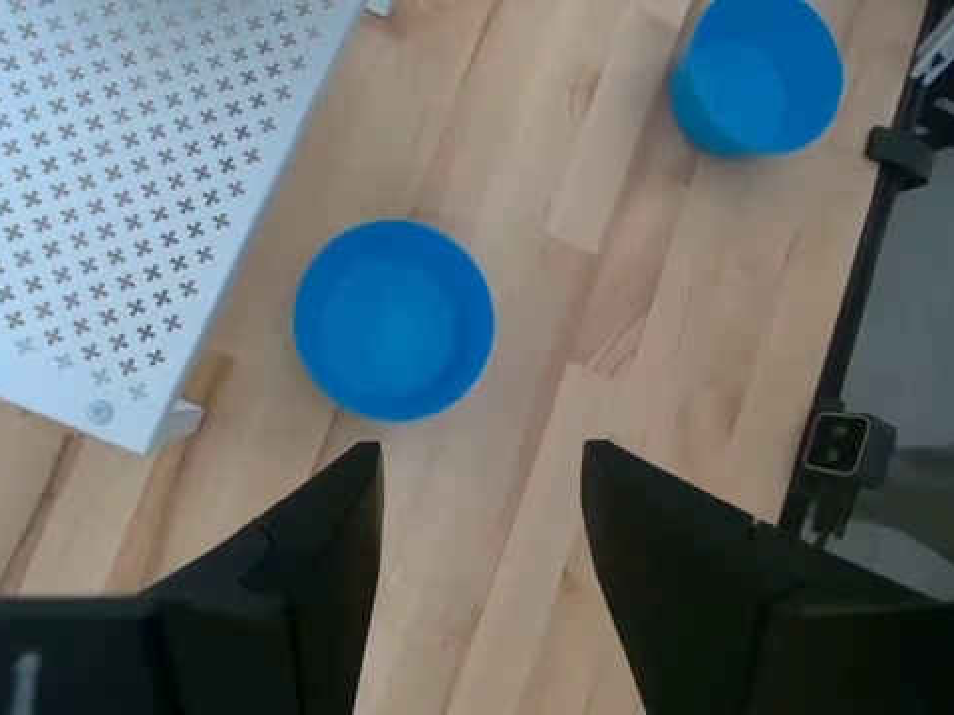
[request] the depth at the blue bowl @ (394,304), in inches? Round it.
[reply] Around 17 in
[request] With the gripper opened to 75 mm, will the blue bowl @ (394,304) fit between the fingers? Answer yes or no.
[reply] No
